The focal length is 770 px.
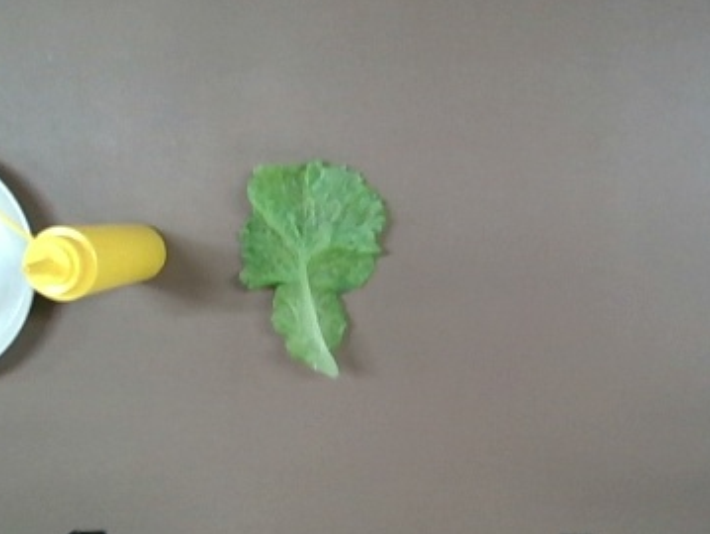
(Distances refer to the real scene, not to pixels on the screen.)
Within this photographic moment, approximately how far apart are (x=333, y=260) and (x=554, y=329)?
18.5 cm

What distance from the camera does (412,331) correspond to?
2.030 feet

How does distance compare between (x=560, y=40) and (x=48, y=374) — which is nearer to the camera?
(x=560, y=40)

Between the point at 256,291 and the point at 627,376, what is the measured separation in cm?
30.8

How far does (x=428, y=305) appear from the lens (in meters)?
0.616

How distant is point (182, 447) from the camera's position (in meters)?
0.644

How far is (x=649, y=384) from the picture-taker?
601mm

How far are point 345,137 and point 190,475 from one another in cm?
30.8

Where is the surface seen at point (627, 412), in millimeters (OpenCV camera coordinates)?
(220, 117, 604)

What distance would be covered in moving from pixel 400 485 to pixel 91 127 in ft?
1.268

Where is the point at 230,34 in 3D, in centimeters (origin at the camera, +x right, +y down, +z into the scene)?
(-9.9, -18.5, 61.7)

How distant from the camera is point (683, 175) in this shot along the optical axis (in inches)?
23.16

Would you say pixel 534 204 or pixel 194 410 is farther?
pixel 194 410

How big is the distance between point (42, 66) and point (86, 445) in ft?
1.037

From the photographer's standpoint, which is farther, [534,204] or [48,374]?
[48,374]

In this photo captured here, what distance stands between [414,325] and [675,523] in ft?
0.876

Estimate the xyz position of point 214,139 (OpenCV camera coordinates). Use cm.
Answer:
(-11.2, -10.3, 62.5)

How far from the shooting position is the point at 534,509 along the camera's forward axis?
617mm

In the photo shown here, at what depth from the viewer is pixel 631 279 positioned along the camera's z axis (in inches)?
23.53

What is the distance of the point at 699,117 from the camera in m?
0.584

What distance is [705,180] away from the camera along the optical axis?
587mm
